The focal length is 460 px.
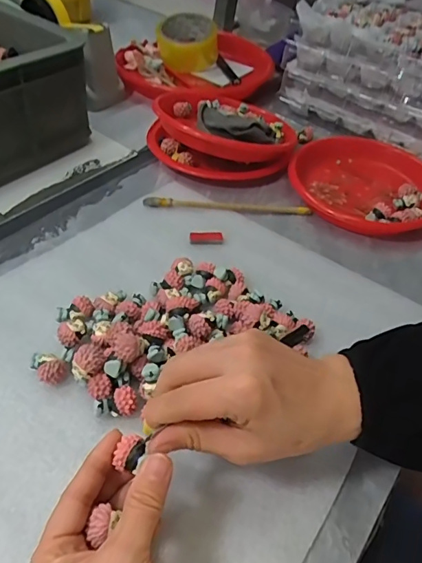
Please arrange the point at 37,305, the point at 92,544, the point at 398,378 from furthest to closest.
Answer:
1. the point at 37,305
2. the point at 398,378
3. the point at 92,544

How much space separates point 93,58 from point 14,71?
0.190 meters

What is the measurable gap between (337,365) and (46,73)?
41.7 cm

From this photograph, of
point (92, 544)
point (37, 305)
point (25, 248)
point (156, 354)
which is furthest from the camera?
point (25, 248)

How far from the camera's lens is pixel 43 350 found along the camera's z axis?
367 millimetres

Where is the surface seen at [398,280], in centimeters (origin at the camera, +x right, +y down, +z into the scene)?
(18.5, -0.1, 45.1)

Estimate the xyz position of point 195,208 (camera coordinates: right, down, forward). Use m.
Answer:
(-0.017, -0.079, 0.497)

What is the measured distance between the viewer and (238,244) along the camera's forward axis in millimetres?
463

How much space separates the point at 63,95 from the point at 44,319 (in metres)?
0.274

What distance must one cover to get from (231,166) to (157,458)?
0.374 m

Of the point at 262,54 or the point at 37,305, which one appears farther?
the point at 262,54

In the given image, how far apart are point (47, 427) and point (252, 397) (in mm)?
167

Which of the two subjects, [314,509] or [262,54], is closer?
[314,509]

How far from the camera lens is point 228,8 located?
0.861 m

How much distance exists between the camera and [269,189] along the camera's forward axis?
1.784 ft

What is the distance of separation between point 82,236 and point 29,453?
0.717ft

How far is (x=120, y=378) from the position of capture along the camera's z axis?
0.341 metres

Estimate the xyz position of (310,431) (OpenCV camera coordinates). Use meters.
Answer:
(0.055, 0.083, 0.259)

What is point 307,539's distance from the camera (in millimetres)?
289

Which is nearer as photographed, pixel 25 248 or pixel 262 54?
pixel 25 248

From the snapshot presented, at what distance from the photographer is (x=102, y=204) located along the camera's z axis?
0.508 m

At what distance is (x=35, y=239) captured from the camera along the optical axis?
0.462 m

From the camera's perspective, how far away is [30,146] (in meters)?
0.510
